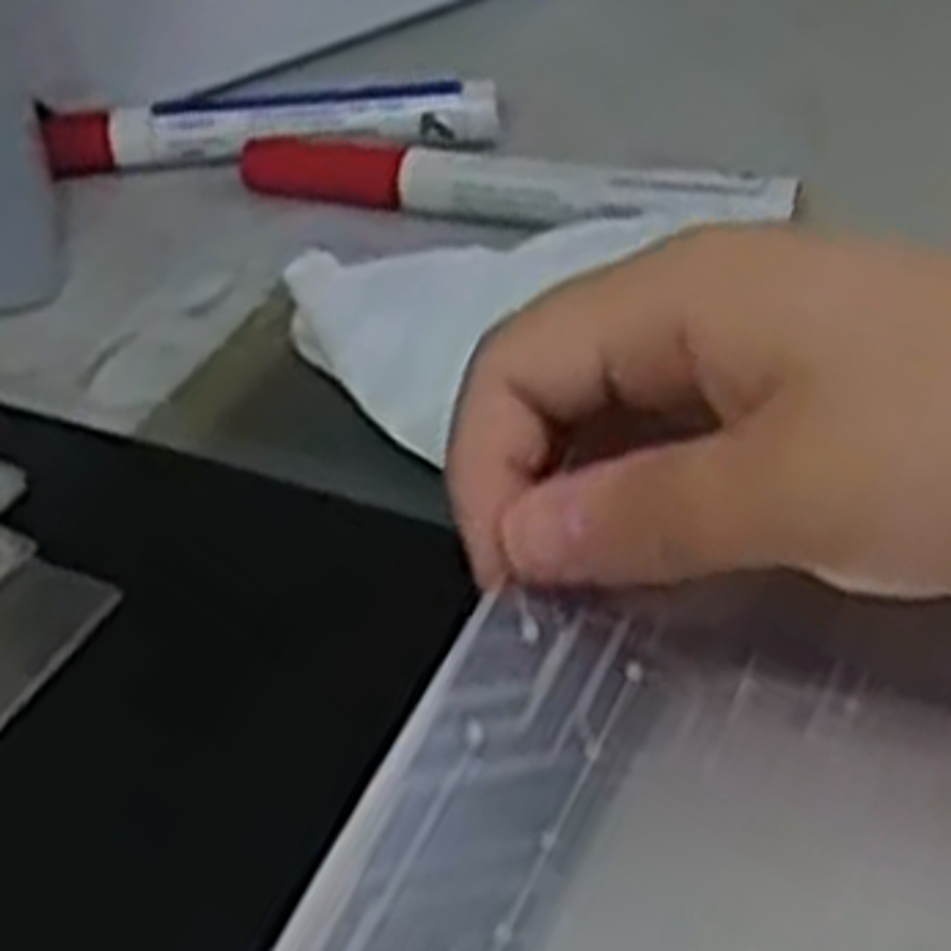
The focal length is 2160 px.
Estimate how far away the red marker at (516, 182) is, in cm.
52.6
